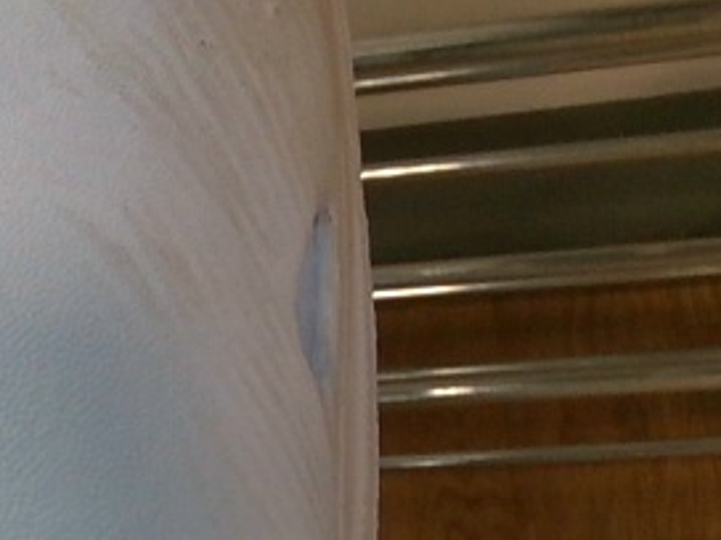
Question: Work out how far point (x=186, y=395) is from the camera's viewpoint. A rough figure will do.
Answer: 76 mm.

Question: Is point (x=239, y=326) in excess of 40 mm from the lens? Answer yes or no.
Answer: Yes.

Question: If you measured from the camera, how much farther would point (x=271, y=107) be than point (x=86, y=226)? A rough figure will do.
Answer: 20 mm.

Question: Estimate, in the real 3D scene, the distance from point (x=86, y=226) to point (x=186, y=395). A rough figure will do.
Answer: 15 mm.

